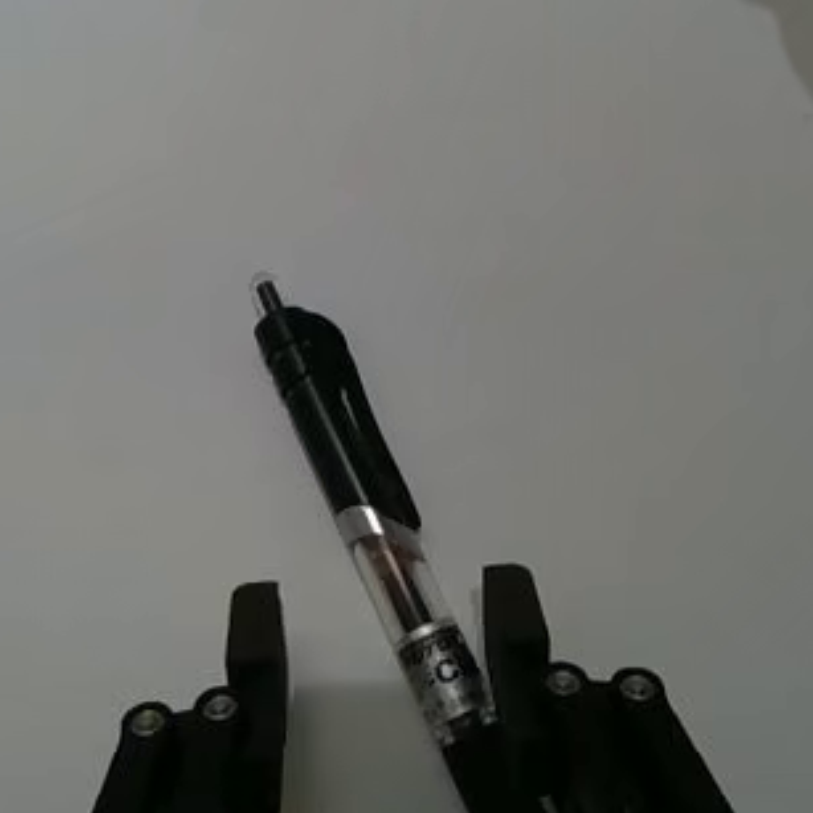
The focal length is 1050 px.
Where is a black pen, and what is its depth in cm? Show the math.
Location: (303, 350)
Edge pixels: (350, 550), (420, 519)
Apparent size = √((420 - 350)² + (550 - 519)²) = 77 px
True size ≈ 1.4 cm
Depth = focal length × true size / apparent size = 1050 × 1.4 / 77 = 19.1 cm
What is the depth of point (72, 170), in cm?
24.1
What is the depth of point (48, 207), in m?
0.24
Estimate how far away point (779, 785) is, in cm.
17.4
